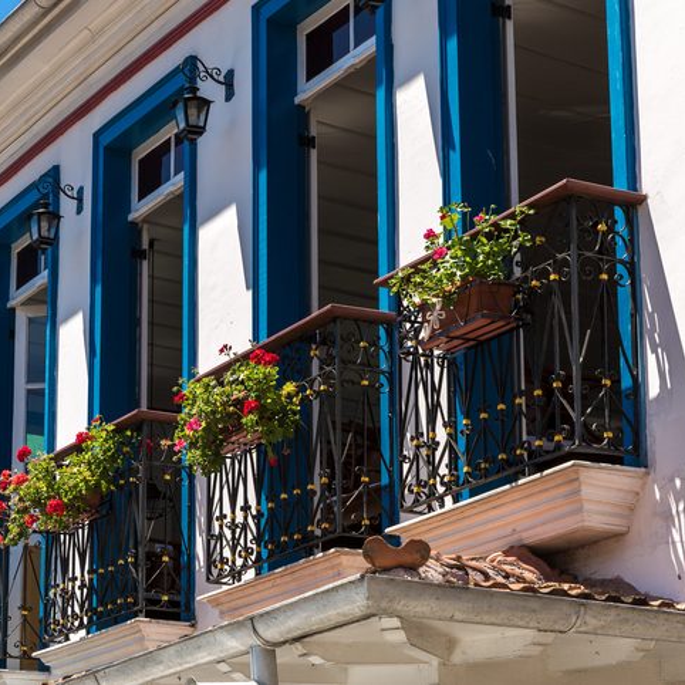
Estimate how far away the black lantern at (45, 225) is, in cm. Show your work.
Edges: (47, 200), (40, 250)
Real size ≈ 31.3 cm
Size in pixels = √((47 − 40)² + (250 − 200)²) = 50 px
Focal length ≈ 2120 px
Depth = focal length × real size / size in pixels = 2120 × 31.3 / 50 = 1327.1 cm
